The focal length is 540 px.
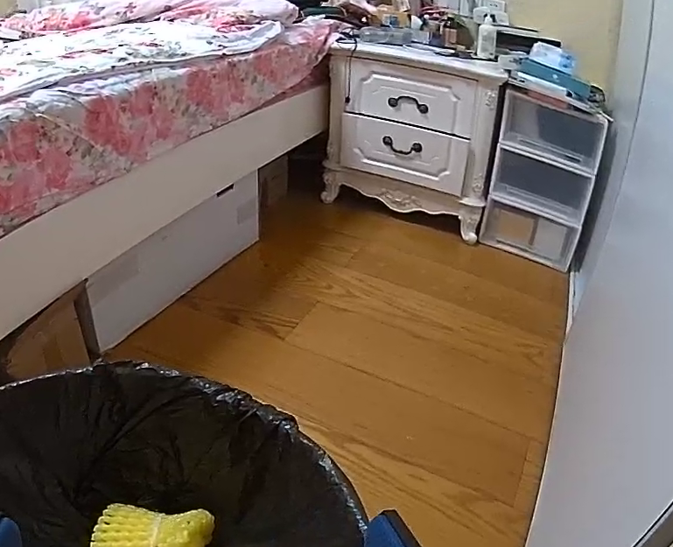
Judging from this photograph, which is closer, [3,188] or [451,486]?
[3,188]

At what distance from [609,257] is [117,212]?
0.989 meters

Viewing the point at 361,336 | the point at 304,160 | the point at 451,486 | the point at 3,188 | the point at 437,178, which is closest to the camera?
the point at 3,188

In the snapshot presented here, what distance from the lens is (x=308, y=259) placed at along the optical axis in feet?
4.957

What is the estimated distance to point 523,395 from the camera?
113.8 cm

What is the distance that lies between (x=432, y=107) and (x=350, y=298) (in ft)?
2.105

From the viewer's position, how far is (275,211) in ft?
5.718

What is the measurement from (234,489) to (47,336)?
0.774 metres

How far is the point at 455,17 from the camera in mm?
1706

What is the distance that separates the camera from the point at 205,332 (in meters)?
1.197

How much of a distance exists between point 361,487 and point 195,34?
3.437 feet

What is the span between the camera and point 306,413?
101.7 centimetres

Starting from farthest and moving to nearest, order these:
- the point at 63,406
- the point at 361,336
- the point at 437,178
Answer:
1. the point at 437,178
2. the point at 361,336
3. the point at 63,406

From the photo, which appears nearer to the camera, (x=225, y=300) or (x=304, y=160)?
(x=225, y=300)

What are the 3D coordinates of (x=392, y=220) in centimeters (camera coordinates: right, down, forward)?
(18.7, -17.7, 177.7)

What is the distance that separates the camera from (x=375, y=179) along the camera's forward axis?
1746 millimetres

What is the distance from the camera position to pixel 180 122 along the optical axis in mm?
1055

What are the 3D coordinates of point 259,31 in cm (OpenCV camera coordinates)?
(-16.2, -63.6, 130.9)

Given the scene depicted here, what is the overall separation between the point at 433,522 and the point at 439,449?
16.8cm

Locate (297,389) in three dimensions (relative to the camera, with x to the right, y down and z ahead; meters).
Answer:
(-0.076, 0.232, 1.072)

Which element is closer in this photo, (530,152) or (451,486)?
(451,486)

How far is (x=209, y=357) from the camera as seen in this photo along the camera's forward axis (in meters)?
1.126

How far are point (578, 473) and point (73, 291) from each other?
0.925m
